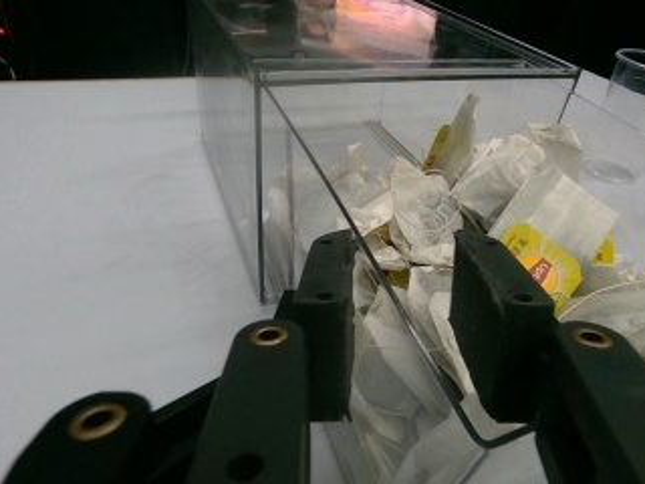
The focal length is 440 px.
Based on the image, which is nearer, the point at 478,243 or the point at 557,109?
the point at 478,243

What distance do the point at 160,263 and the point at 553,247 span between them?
19.1 cm

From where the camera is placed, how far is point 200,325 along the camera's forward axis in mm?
209

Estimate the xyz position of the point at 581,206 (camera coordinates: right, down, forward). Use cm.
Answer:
(10.7, -1.5, 17.1)

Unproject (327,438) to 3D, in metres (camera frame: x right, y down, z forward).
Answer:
(0.002, 0.076, 0.170)

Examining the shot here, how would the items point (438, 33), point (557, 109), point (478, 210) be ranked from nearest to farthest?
point (478, 210) < point (557, 109) < point (438, 33)

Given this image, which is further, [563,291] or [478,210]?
[478,210]

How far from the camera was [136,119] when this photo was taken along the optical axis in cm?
36.8

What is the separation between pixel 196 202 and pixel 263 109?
0.472ft

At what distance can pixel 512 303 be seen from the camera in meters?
0.072

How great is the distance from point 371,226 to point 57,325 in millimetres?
148

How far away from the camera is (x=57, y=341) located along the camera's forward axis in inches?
7.78

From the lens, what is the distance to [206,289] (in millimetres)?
227

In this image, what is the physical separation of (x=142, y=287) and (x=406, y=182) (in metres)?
0.140

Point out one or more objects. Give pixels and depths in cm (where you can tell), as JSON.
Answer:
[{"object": "tea bags", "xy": [539, 232], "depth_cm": 16.6}, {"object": "box", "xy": [236, 152]}]

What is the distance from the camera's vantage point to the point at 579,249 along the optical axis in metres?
0.165

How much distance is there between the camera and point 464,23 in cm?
26.6

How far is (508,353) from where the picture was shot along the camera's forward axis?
7.3 cm
